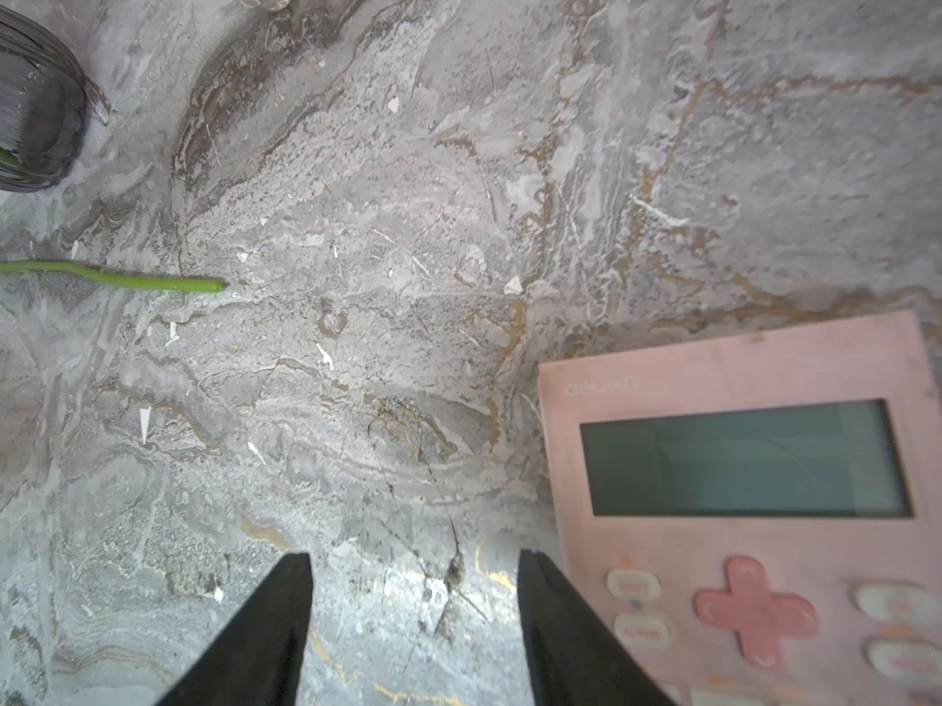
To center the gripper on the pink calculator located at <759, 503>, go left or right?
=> Right
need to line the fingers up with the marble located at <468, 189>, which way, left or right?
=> Right
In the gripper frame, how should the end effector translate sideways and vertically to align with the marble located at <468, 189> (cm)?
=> Right: 1.8 centimetres / up: 7.1 centimetres
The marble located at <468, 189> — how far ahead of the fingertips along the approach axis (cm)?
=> 9.3 centimetres
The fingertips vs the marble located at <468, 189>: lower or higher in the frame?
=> Lower
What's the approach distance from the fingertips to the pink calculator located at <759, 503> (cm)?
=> 0.6 centimetres
